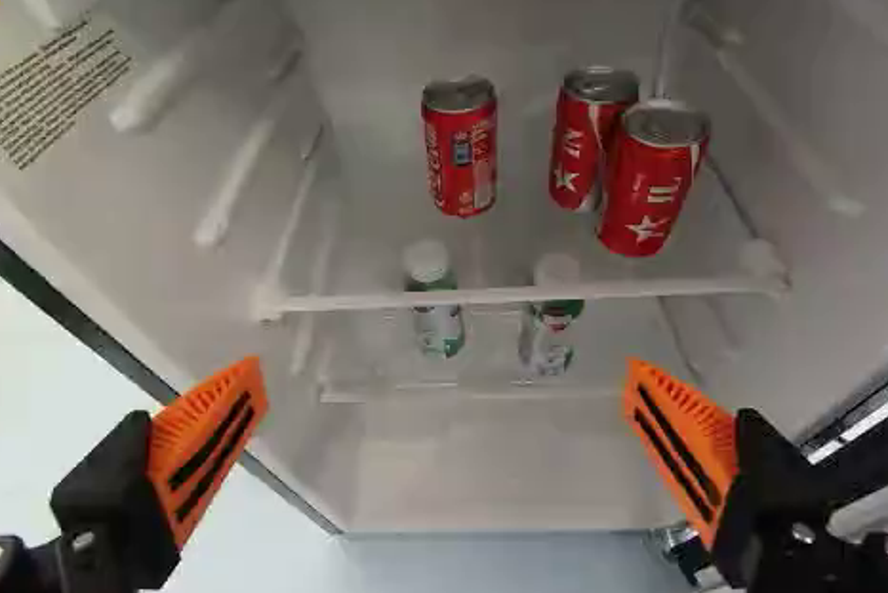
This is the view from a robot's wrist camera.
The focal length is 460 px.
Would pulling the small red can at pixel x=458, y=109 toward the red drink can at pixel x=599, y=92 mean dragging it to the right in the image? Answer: yes
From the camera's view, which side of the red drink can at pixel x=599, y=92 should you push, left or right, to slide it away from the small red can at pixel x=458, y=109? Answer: left
